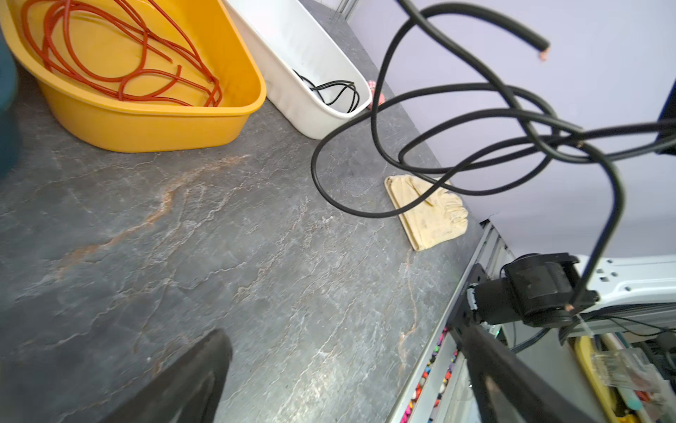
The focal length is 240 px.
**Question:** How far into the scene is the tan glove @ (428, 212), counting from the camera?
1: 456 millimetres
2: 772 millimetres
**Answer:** 1

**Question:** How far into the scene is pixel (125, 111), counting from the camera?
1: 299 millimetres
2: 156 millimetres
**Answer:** 2

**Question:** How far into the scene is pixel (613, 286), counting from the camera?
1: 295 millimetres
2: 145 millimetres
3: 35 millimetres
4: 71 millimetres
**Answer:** 1

